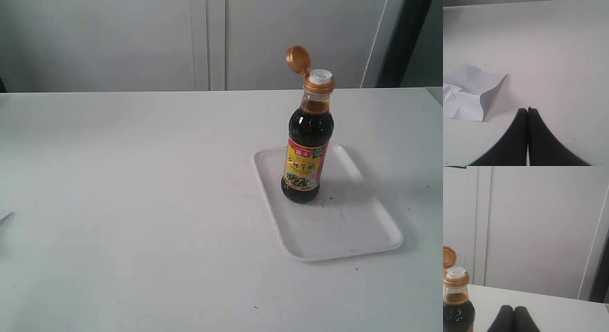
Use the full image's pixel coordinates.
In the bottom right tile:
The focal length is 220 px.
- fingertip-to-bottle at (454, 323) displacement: Left: 3.7 in / down: 5.8 in / forward: 8.2 in.
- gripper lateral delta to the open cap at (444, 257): Left: 4.4 in.
